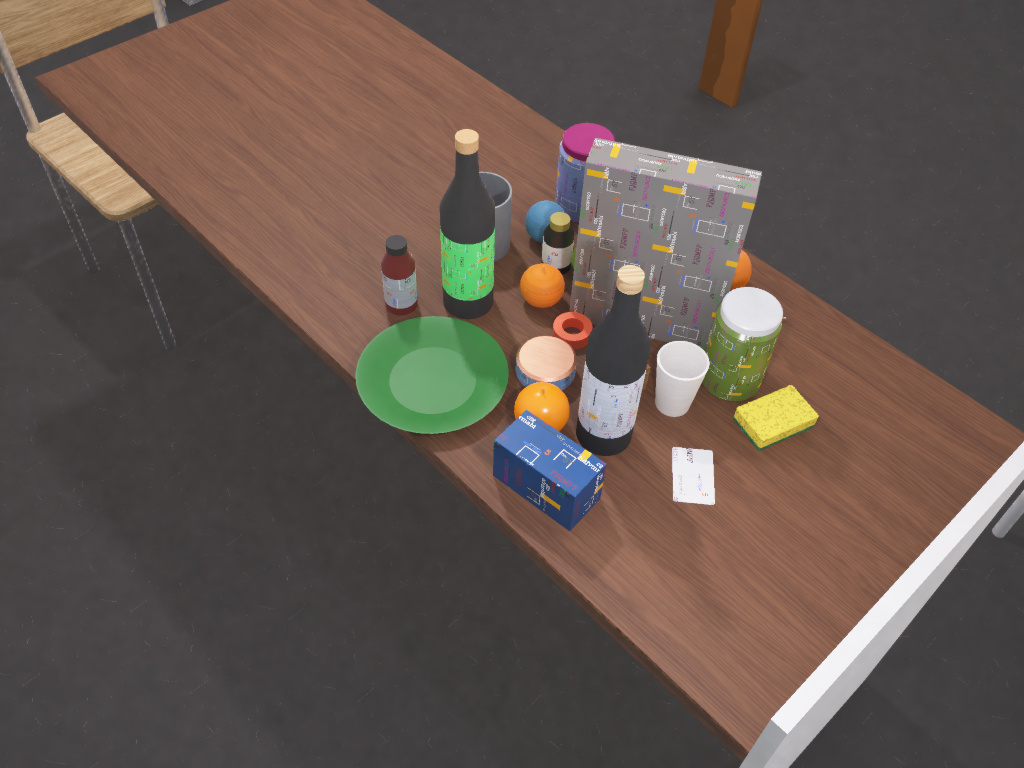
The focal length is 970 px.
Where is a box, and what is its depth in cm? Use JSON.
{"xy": [548, 469], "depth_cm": 118.1}
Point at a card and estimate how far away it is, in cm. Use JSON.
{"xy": [693, 476], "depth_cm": 127.8}
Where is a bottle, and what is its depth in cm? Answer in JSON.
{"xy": [558, 242], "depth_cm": 145.6}
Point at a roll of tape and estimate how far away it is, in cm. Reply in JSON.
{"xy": [576, 323], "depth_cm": 143.3}
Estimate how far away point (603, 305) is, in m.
1.41
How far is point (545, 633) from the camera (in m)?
2.02
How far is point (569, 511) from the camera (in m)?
1.19
